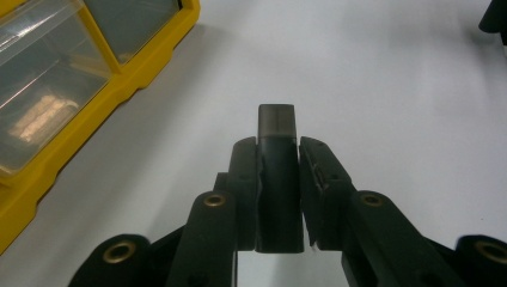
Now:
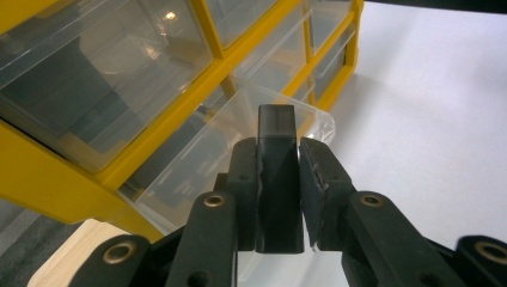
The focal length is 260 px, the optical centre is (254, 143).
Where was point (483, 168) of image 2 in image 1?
[359, 131]
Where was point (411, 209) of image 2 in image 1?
hidden
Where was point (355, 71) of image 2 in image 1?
[200, 19]
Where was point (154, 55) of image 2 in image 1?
out of view
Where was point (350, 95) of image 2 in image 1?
[192, 50]
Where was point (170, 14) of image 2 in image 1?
out of view
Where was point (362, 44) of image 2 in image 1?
out of view
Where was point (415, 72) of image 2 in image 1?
[277, 20]
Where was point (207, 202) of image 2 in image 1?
on the gripper
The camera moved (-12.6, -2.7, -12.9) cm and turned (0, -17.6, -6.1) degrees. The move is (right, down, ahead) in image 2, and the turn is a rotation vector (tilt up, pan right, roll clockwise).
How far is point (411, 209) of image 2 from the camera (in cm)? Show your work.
Match in image 1: hidden, so can't triangulate
Depth by eye ≈ 31.0 cm
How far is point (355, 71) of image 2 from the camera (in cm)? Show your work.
Match in image 1: (200, 19)
Lens distortion: small
With the camera's turn undone = (200, 19) rotated by (0, 17.6, 6.1) degrees = (294, 19)
Parallax in x = 294 - 355 = -61 px
Pixels from centre = 294 - 254 = 40 px
Depth = (focal length * move right - pixels from centre * move ahead) / parallax = (260 * (-12.6) - 40 * (-12.9)) / (-61) = (-3276 - (-516)) / (-61) = -2760 / (-61) = 45.2 cm
